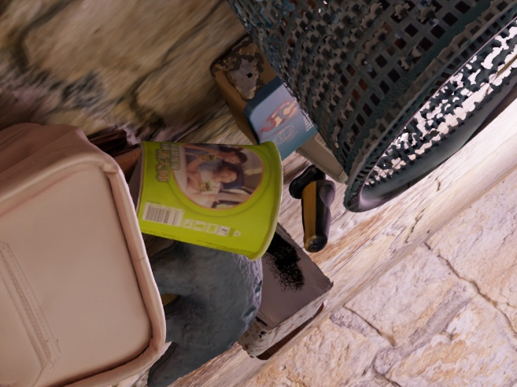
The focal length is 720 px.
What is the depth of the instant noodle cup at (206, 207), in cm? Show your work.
Opposite edges: (130, 187), (282, 187)
Actual span across the view: about 13.8 cm
Apparent span = 282 - 130 = 152 px
Depth = focal length * actual span / apparent span = 720 * 13.8 / 152 = 65.4 cm
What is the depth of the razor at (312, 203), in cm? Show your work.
Opposite edges: (305, 168), (326, 244)
Actual span across the view: about 10.9 cm
Apparent span = sqrt((326 - 305)^2 + (244 - 168)^2) = 79 px
Depth = focal length * actual span / apparent span = 720 * 10.9 / 79 = 99.3 cm
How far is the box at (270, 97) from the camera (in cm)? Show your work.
Opposite edges: (223, 53), (294, 152)
Actual span across the view: about 11.7 cm
Apparent span = sqrt((294 - 223)^2 + (152 - 53)^2) = 122 px
Depth = focal length * actual span / apparent span = 720 * 11.7 / 122 = 69.0 cm
